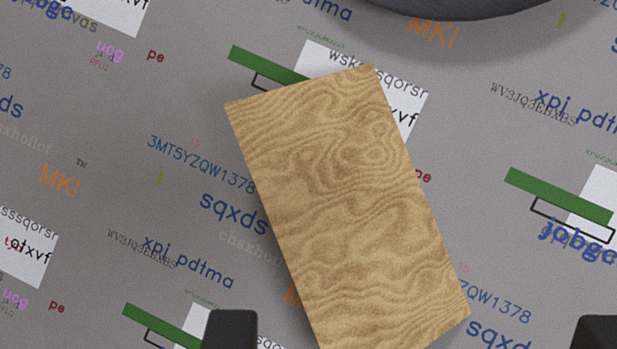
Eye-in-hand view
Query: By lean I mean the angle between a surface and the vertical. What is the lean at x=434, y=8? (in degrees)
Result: 69
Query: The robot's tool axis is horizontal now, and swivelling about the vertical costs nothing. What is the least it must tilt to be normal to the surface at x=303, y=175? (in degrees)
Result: 52
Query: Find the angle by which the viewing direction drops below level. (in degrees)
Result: 81
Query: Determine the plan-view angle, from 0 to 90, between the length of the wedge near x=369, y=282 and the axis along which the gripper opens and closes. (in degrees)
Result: 67
